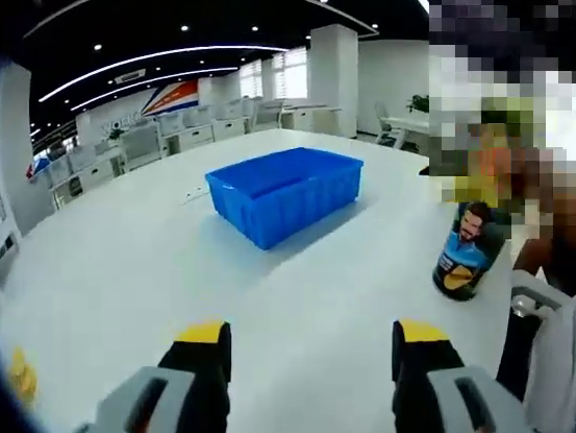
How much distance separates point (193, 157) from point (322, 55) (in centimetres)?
401.7

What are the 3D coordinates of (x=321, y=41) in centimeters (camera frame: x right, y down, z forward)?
(54.2, -345.2, 327.1)

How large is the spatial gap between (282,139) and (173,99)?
259.19 inches

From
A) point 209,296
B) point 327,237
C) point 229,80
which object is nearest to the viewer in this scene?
point 209,296

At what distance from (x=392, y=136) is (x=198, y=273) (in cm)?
240.2

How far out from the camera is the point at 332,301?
0.21 meters

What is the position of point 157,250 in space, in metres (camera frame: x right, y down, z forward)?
(-0.205, 0.052, 0.297)

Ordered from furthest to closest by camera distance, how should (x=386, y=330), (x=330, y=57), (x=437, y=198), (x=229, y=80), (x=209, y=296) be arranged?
(x=229, y=80) → (x=330, y=57) → (x=437, y=198) → (x=209, y=296) → (x=386, y=330)

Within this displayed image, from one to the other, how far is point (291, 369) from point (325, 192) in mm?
247

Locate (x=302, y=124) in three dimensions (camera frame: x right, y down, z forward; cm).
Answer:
(18.4, -128.9, 289.8)

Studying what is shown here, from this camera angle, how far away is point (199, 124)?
214.4 cm

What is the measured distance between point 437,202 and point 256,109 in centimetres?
251.0

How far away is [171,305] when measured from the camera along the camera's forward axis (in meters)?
0.21

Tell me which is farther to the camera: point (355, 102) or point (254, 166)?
point (355, 102)

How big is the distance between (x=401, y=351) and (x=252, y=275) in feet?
0.66

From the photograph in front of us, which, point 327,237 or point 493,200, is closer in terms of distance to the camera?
point 493,200

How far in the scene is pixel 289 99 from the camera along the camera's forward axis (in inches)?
196.83

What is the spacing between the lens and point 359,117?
4.50 metres

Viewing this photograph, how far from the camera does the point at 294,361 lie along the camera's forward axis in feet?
0.51

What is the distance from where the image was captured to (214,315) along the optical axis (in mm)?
200

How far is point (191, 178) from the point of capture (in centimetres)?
56.8

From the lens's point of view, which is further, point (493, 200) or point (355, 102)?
point (355, 102)

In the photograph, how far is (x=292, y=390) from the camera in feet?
0.43
